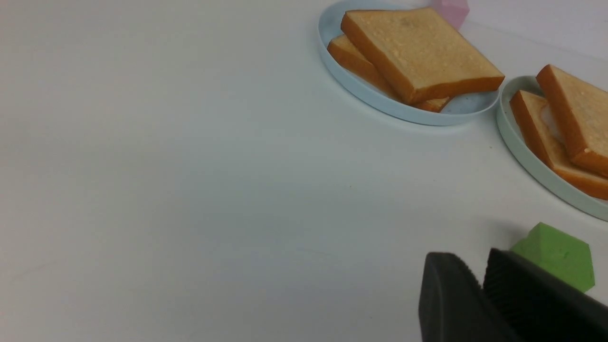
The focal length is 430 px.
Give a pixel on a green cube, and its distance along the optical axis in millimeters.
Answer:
[558,253], 255 millimeters

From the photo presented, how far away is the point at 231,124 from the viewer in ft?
1.000

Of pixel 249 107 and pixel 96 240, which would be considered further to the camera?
pixel 249 107

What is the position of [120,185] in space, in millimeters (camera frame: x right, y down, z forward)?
(-106, 5, 245)

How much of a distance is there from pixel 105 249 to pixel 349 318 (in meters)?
0.131

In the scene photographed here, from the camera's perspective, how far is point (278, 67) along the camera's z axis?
36.8 cm

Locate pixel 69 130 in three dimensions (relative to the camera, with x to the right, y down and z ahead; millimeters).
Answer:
(-143, -28, 262)

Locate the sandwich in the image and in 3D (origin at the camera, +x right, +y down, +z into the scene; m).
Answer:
(576, 109), at (0.228, -0.056, 0.364)

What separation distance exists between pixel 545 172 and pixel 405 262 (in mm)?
163

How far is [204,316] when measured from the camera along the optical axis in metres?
0.208

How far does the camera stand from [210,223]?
0.245 meters

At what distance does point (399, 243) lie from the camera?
273 millimetres

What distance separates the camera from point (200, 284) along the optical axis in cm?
21.9

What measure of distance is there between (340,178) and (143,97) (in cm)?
14.8

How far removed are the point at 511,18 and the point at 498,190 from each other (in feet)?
1.043

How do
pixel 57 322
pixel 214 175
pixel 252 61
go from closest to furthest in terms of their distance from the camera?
pixel 57 322 < pixel 214 175 < pixel 252 61

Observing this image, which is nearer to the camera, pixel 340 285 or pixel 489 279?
pixel 489 279

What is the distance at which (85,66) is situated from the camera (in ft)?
0.996

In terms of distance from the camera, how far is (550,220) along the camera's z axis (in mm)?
330
